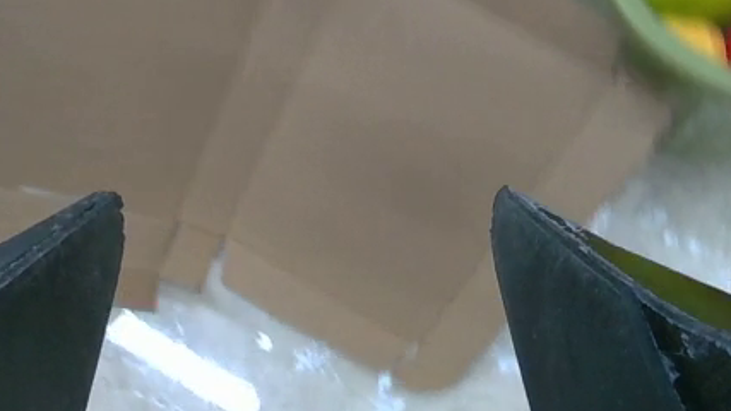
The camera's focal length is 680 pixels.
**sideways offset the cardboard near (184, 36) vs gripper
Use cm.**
6.2 centimeters to the left

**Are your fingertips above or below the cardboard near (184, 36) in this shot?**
below

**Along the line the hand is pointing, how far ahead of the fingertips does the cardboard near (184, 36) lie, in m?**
around 0.166 meters

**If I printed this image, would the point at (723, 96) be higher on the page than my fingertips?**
yes

